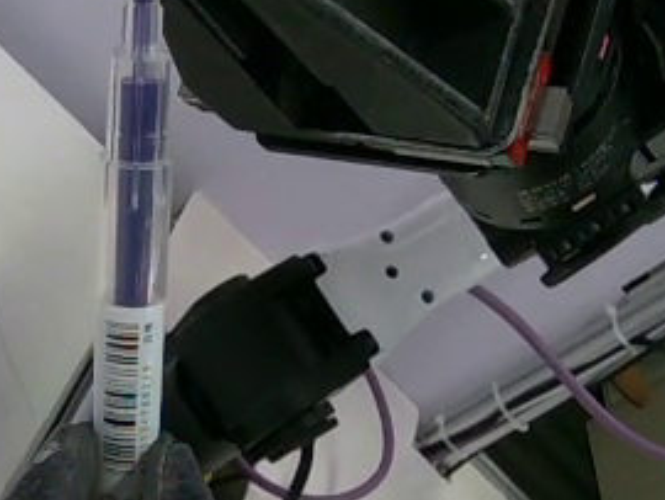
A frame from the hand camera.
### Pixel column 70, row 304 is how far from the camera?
0.580m from the camera.

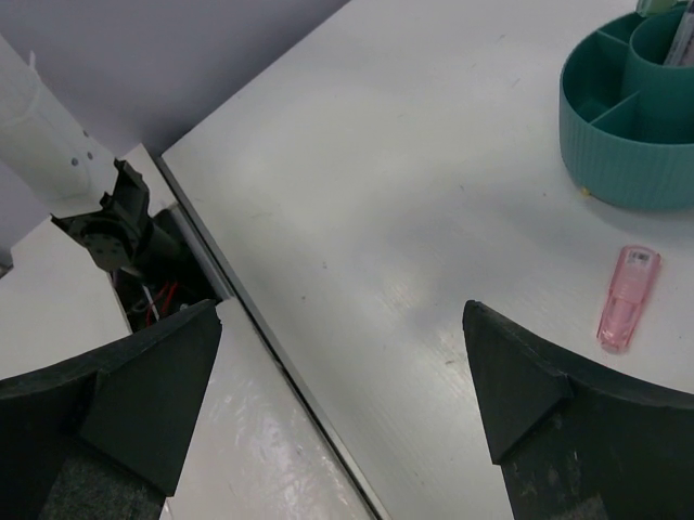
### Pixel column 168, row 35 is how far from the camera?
0.633m from the camera.

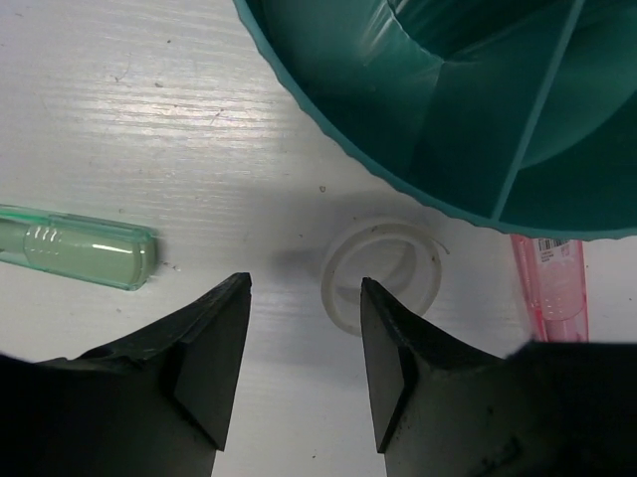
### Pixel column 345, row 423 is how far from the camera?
0.201m from the camera.

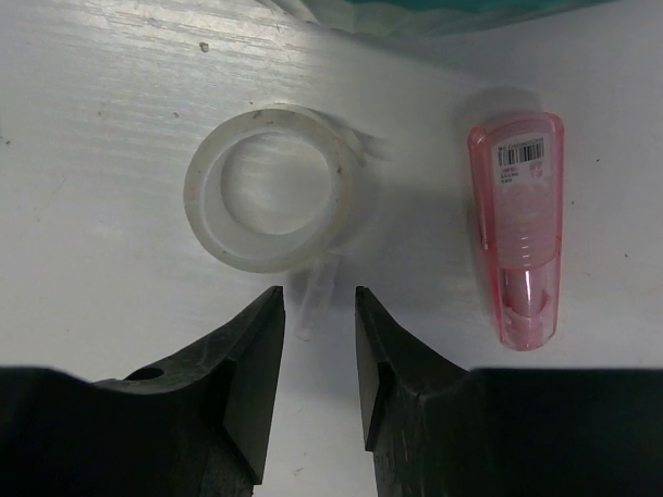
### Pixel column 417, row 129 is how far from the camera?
0.135m from the camera.

